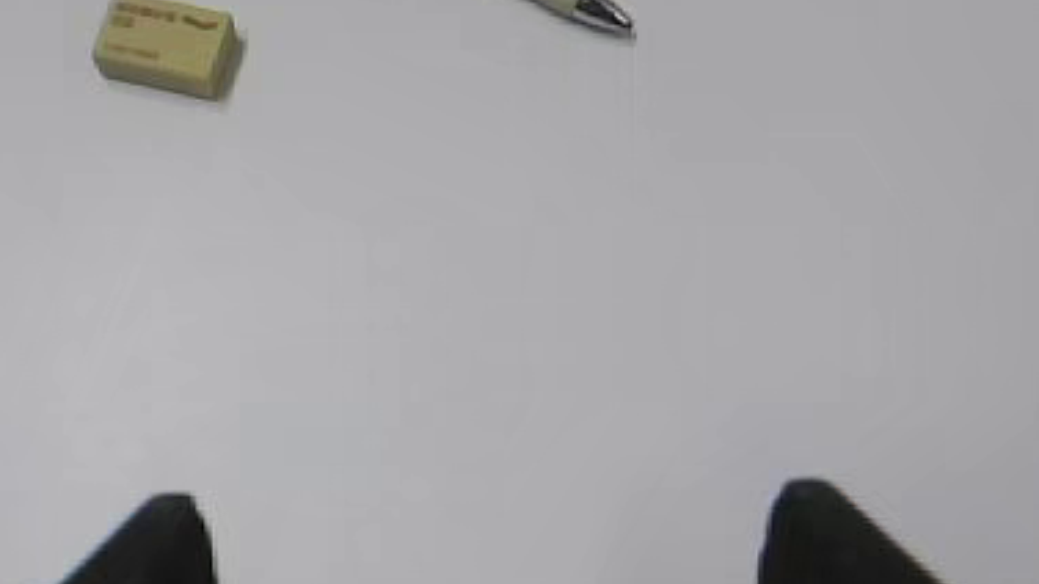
Q: Panning which way, left or right, would be sensible if you want the eraser centred in the shot?
Options: right | left
A: left
Q: Moving the eraser which way, right or left, would make it less off-centre in the picture?
Options: left | right
A: right
